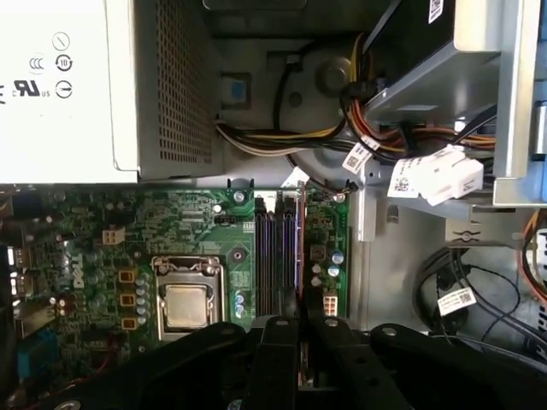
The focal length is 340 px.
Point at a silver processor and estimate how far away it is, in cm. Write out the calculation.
Location: (186, 305)
Opposite edges: (186, 284), (186, 328)
Size in pixels = 328 − 284 = 44 px
Physical size ≈ 3.4 cm
Depth = focal length × physical size / size in pixels = 340 × 3.4 / 44 = 26.3 cm
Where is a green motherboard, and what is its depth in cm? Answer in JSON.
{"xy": [95, 221], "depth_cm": 24.9}
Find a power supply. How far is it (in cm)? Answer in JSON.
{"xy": [68, 84], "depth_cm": 9.9}
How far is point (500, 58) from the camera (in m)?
0.095
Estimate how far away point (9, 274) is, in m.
0.204
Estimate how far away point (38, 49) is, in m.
0.098
